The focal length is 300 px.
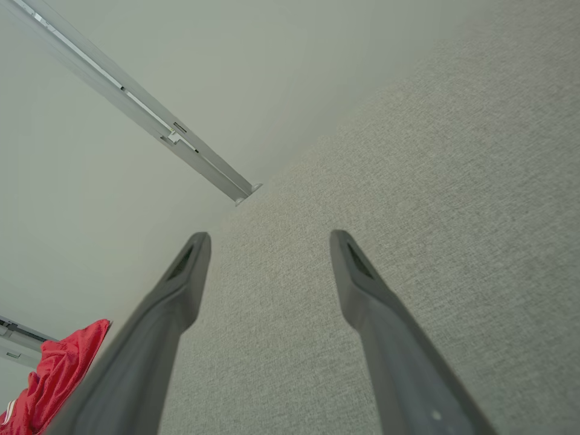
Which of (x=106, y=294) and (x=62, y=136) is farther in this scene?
(x=106, y=294)

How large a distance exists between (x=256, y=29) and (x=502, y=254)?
647mm

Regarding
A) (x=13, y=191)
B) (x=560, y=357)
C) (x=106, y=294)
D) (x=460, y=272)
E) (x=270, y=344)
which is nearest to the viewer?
(x=560, y=357)

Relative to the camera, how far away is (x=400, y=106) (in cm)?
34.1

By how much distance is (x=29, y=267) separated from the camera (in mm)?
908

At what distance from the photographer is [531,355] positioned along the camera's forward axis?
148 millimetres

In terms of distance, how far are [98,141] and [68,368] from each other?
53.0cm

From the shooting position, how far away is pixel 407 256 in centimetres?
21.8

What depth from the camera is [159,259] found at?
956 millimetres

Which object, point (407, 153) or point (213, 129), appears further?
point (213, 129)

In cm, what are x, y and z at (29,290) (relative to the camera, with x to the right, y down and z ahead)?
(-93.7, 26.4, 96.2)

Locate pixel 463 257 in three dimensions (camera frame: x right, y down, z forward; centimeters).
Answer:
(10.5, 2.5, 19.3)

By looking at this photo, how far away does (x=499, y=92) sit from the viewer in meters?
0.256

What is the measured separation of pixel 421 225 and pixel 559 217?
74mm

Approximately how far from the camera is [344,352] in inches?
7.99

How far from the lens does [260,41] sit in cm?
64.2

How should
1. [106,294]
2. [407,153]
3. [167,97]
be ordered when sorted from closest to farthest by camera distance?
[407,153] < [167,97] < [106,294]

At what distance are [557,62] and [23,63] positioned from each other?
2.995ft

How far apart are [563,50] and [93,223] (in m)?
1.023

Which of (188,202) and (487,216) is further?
(188,202)

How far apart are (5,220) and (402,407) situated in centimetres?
115.8

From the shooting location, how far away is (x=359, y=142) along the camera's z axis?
1.141 feet

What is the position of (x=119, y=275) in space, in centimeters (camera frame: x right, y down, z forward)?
(-59.2, 20.3, 97.6)
